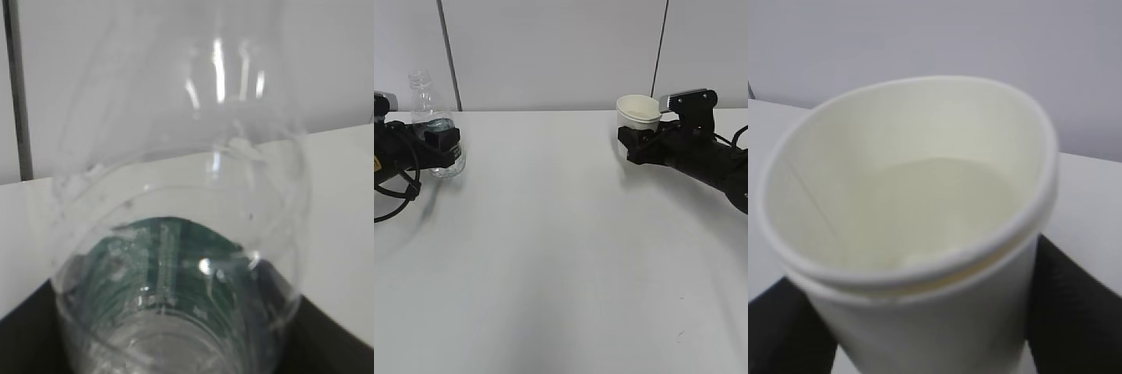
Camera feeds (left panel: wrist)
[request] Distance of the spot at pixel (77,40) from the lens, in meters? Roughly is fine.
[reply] Depth: 0.25 m.
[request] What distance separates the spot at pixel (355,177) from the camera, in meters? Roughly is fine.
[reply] Somewhere near 0.35 m.
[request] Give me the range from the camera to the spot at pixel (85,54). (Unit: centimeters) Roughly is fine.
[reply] Looks like 26 cm.
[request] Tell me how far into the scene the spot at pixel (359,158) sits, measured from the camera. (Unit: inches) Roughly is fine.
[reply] Close to 15 in.
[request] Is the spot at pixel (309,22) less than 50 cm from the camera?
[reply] Yes.
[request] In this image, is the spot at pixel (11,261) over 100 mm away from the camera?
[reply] Yes.
